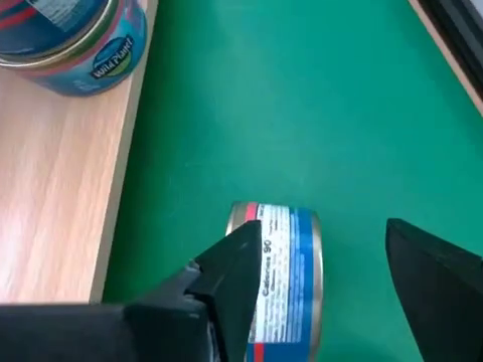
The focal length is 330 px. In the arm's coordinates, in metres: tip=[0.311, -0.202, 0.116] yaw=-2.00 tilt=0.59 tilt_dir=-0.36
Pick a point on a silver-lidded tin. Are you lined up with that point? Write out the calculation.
Silver-lidded tin: at (286, 323)
Spot straight below the gripper: (316, 243)
Gap right in the picture ≈ -0.013 m
Gap up in the picture ≈ -0.034 m
Picture right, in the arm's axes = (cos(yaw), sin(yaw)) = (cos(-2.00), sin(-2.00)) = (-0.416, -0.909)
Picture up, in the arm's axes = (-sin(yaw), cos(yaw)) = (0.909, -0.416)
Move = gap right * picture right + gap up * picture up = -0.013 * (-0.416, -0.909) + (-0.034) * (0.909, -0.416) = (-0.025, 0.026) m
Goal = tip + move = (0.311, -0.202) + (-0.025, 0.026) = (0.286, -0.176) m
Distance to move = sqrt((-0.025)^2 + 0.026^2) = 0.036 m
Lined up (within 0.02 m)? 0.036 >= 0.02, so no
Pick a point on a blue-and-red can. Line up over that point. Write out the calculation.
Blue-and-red can: at (22, 28)
Spot straight below the gripper: (316, 243)
Gap right in the picture ≈ -0.123 m
Gap up in the picture ≈ 0.087 m
Picture right, in the arm's axes = (cos(yaw), sin(yaw)) = (cos(-2.00), sin(-2.00)) = (-0.416, -0.909)
Picture up, in the arm's axes = (-sin(yaw), cos(yaw)) = (0.909, -0.416)
Move = gap right * picture right + gap up * picture up = -0.123 * (-0.416, -0.909) + 0.087 * (0.909, -0.416) = (0.130, 0.076) m
Goal = tip + move = (0.311, -0.202) + (0.130, 0.076) = (0.441, -0.126) m
Distance to move = sqrt(0.130^2 + 0.076^2) = 0.151 m
Lined up before moving (within 0.02 m)? 0.151 >= 0.02, so no
